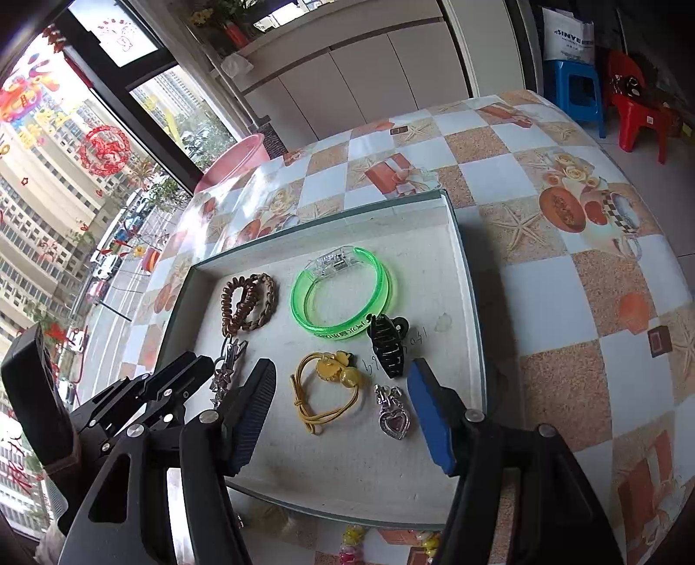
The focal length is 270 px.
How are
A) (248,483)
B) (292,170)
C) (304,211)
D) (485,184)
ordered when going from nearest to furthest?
1. (248,483)
2. (485,184)
3. (304,211)
4. (292,170)

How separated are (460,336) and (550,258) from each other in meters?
0.092

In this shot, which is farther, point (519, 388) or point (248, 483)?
point (248, 483)

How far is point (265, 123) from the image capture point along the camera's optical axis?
1135 millimetres

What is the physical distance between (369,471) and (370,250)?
16.5cm

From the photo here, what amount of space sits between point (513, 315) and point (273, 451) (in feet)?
0.617

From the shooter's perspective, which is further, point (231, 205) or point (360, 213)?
point (231, 205)

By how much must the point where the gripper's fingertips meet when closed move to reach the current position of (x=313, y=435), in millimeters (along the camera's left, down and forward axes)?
(19, 55, 30)

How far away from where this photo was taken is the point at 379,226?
0.696 ft

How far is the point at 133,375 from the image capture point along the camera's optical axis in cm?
29.1

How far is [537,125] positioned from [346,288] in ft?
1.003

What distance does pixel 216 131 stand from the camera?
1197mm

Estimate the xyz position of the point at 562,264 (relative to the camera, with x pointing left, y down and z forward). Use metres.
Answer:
(-0.157, -0.023, 0.139)

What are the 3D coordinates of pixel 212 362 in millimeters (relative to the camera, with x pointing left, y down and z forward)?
(100, 51, 188)

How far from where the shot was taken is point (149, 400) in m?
0.154

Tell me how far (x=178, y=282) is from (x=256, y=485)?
31.6cm

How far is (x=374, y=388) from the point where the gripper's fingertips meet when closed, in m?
0.042

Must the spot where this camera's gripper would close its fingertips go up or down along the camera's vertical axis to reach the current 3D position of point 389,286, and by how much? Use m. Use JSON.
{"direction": "up", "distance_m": 0.044}

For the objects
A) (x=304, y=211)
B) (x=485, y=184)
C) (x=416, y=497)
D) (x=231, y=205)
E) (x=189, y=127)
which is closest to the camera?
(x=416, y=497)

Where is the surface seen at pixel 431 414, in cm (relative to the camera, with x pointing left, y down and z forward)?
(-3.2, 4.2, 8.5)

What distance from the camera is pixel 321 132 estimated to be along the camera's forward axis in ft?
4.181

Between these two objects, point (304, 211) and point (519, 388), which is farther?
point (304, 211)

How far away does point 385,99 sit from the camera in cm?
106.2

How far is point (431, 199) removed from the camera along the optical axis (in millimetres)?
182

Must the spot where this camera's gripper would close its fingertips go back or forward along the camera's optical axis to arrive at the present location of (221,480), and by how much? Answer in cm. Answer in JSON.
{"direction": "back", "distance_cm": 7.4}

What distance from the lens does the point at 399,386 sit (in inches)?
6.06

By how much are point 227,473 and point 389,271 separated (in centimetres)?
17.0
